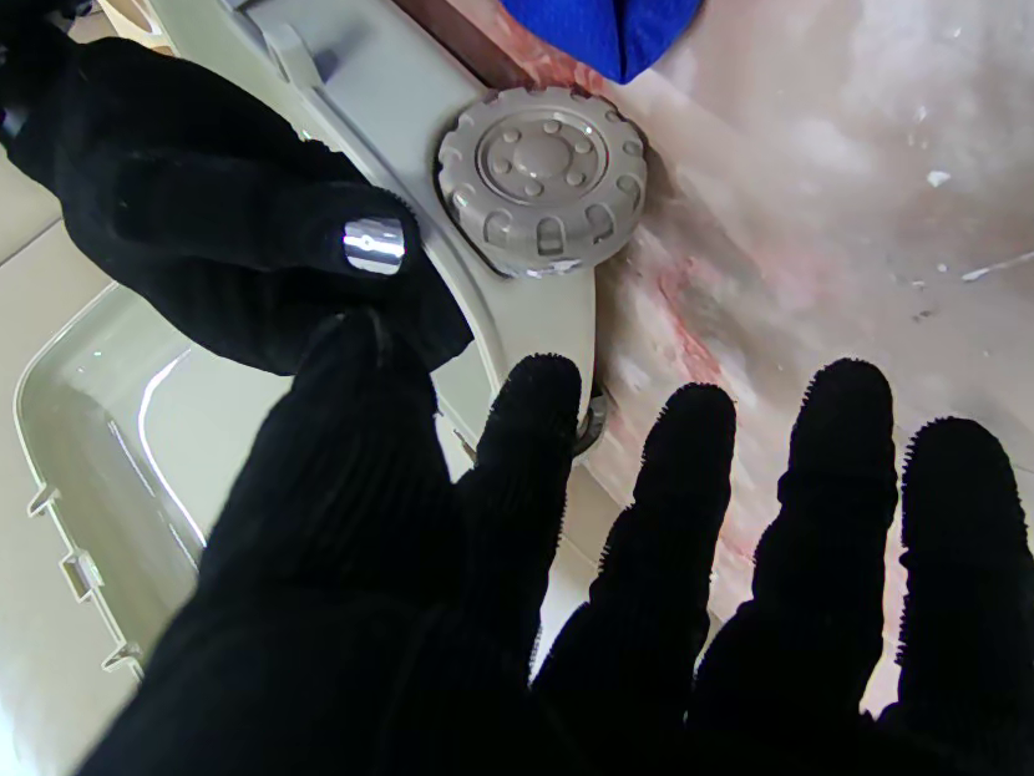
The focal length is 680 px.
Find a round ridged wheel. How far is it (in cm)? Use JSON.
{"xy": [541, 179], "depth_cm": 17.9}
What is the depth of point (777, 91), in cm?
14.5
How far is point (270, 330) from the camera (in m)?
0.20
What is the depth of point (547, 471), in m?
0.13
